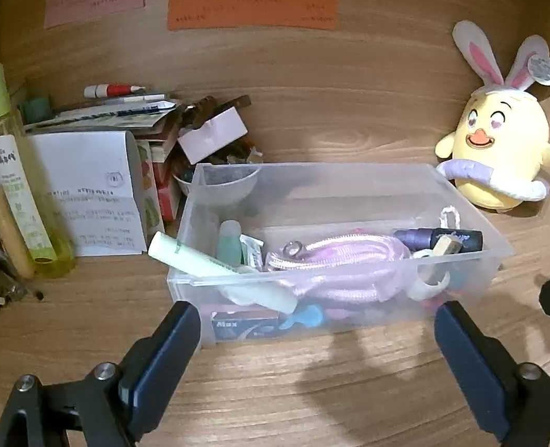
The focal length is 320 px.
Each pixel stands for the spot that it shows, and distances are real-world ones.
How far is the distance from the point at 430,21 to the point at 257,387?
47.6 cm

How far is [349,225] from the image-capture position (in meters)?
0.358

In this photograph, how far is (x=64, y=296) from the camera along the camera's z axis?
0.263 meters

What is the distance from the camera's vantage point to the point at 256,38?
13.54 inches

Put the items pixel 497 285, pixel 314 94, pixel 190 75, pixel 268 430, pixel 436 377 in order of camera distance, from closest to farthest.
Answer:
pixel 268 430 → pixel 436 377 → pixel 497 285 → pixel 190 75 → pixel 314 94

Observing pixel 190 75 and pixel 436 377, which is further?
pixel 190 75

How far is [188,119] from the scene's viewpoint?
352 mm

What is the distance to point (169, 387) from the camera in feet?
0.271

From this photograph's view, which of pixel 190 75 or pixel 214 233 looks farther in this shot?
pixel 190 75

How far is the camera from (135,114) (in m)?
0.275

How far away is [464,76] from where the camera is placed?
390mm

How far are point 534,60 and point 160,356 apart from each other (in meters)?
0.526

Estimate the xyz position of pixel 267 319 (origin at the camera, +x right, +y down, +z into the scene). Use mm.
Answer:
(-6, 67, 216)

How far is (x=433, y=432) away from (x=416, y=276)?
0.372ft

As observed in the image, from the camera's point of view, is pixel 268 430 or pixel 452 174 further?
pixel 452 174

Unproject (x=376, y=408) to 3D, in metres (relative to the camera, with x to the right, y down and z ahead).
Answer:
(0.065, 0.127, 0.183)

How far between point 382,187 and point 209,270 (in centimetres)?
22.8

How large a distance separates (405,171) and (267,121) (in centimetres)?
18.8

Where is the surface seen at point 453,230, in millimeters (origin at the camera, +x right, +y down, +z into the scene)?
(152, 6, 243)

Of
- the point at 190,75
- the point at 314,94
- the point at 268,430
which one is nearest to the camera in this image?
the point at 268,430

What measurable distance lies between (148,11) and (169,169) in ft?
0.653

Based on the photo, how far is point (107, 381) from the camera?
0.070m

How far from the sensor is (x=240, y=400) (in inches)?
7.61
